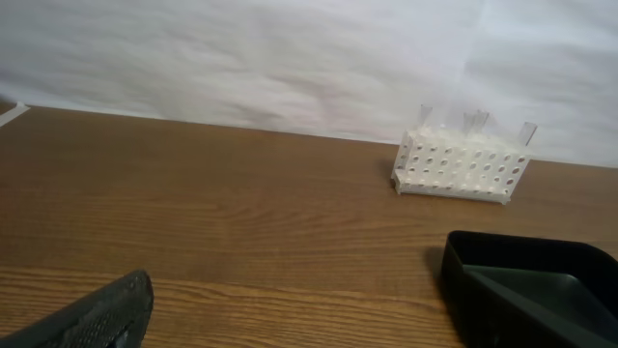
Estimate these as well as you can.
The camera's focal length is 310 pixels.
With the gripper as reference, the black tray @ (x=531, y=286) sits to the right.
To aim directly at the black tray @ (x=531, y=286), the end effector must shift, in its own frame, down.
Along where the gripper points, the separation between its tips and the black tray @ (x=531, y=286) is 186 mm.
